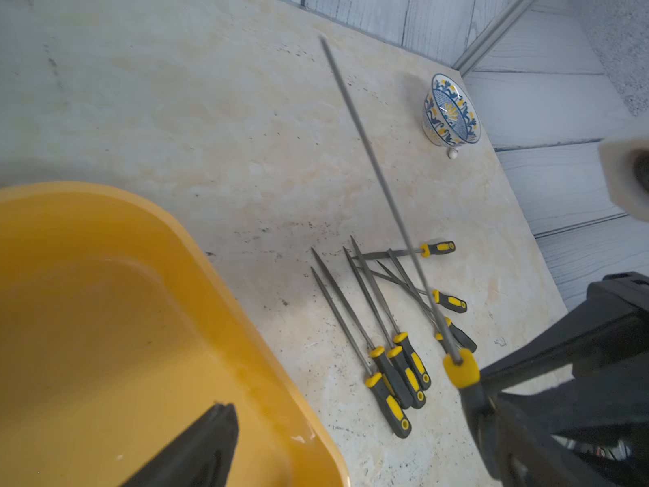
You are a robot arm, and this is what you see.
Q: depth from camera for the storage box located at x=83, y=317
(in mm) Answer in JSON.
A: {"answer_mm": 181}
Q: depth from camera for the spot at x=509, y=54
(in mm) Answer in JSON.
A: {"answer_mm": 590}
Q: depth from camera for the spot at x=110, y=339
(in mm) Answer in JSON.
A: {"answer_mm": 183}
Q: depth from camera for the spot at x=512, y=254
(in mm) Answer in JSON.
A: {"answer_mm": 502}
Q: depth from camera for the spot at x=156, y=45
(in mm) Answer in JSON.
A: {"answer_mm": 281}
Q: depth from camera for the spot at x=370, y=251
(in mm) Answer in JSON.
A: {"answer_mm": 323}
